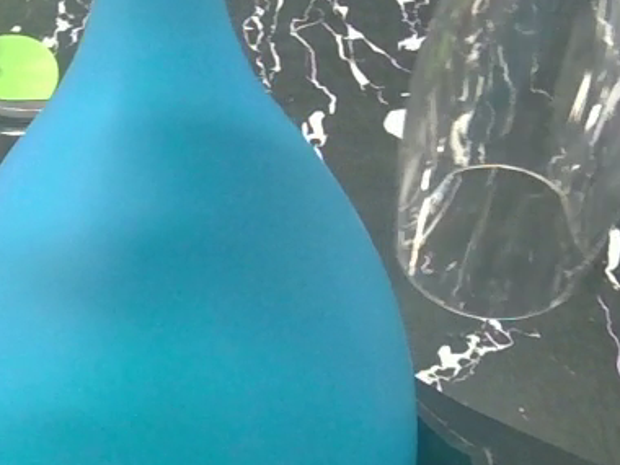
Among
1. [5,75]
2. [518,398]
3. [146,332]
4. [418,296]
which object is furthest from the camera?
[5,75]

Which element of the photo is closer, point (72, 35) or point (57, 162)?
point (57, 162)

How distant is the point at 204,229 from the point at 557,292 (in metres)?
0.318

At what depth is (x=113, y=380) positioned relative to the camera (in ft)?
0.252

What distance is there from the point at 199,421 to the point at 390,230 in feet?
1.011

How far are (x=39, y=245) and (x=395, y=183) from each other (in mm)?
327

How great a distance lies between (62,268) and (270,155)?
0.027 meters

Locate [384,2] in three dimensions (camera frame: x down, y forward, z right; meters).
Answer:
(-0.140, 0.455, 0.042)

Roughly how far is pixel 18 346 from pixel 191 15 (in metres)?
0.043

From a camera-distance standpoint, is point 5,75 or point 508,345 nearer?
point 508,345

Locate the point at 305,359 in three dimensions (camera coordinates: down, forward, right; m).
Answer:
(0.015, 0.085, -0.001)

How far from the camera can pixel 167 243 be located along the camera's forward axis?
0.078 metres

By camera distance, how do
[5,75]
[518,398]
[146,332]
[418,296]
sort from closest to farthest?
1. [146,332]
2. [518,398]
3. [418,296]
4. [5,75]

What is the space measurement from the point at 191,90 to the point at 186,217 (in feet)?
0.048

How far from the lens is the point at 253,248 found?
0.266ft

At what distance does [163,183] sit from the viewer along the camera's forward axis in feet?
0.256

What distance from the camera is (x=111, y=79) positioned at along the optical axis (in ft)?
0.259

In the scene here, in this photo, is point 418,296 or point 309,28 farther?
point 309,28

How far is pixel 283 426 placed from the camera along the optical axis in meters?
0.083

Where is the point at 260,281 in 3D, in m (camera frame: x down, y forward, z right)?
(0.006, 0.081, -0.006)

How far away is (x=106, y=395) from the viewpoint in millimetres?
77

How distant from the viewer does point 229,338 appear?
80mm

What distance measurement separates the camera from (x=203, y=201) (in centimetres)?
7.9
